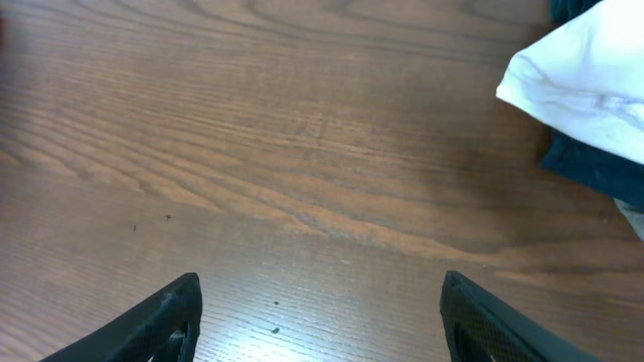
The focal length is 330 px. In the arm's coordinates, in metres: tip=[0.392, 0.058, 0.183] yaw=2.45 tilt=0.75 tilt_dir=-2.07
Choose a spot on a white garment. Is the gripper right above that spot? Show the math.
White garment: pixel (574, 79)
Where the gripper would land: (360, 288)
Gap right in the image ≈ 0.159 m
Gap up in the image ≈ 0.141 m
Image right, in the arm's axes = (cos(yaw), sin(yaw)) = (cos(2.45), sin(2.45)) = (-0.770, 0.638)
Image up, in the arm's axes = (-sin(yaw), cos(yaw)) = (-0.638, -0.770)
Move = gap right × image right + gap up × image up = 0.159 × (-0.770, 0.638) + 0.141 × (-0.638, -0.770) = (-0.212, -0.007) m
New position = tip + move = (0.392, 0.058) + (-0.212, -0.007) = (0.180, 0.051) m
Distance to move = √((-0.212)² + (-0.007)²) = 0.212 m
Lined up (within 0.02 m)? 0.212 ≥ 0.02, so no
